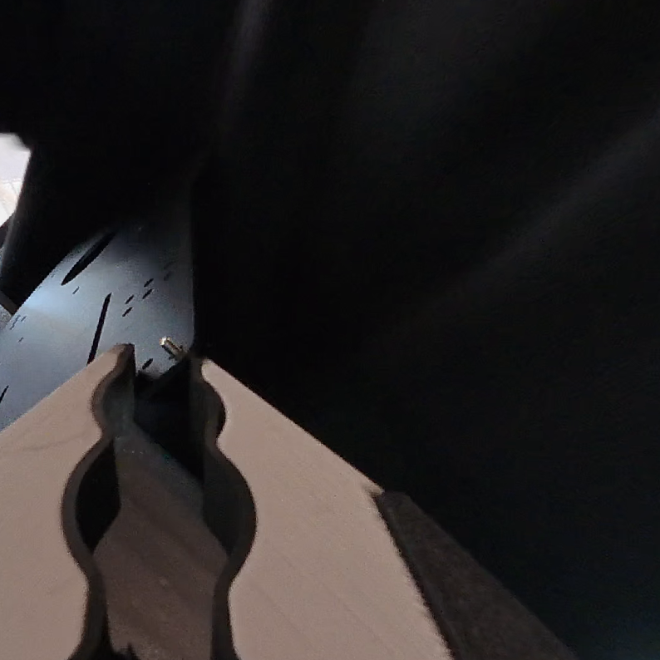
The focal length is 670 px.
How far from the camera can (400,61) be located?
0.906 feet

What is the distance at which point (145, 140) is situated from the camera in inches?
13.46

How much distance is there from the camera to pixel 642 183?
10.16 inches

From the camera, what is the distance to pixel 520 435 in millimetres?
286

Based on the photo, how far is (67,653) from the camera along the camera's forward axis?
0.205 feet

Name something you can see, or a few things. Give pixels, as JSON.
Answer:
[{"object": "black metal plate", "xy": [106, 307]}]

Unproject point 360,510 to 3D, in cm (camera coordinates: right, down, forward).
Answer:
(0.3, 2.5, 9.2)

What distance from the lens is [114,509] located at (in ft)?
0.364

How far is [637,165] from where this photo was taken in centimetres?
25.8

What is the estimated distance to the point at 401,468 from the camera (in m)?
0.308
